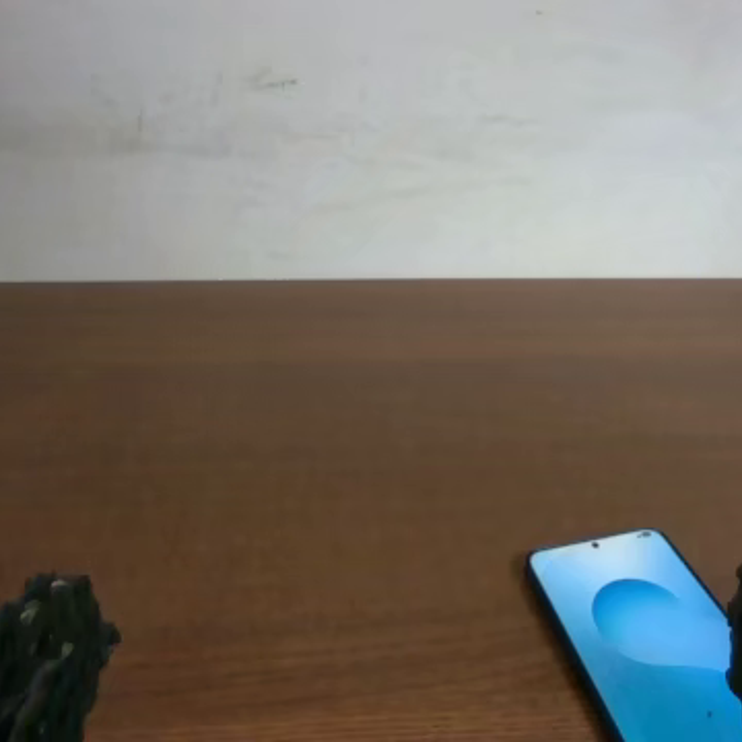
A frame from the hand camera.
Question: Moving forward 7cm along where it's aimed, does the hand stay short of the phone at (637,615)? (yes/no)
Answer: Yes

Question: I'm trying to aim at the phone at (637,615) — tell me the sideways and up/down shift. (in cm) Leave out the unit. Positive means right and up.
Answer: 9.7, -15.6

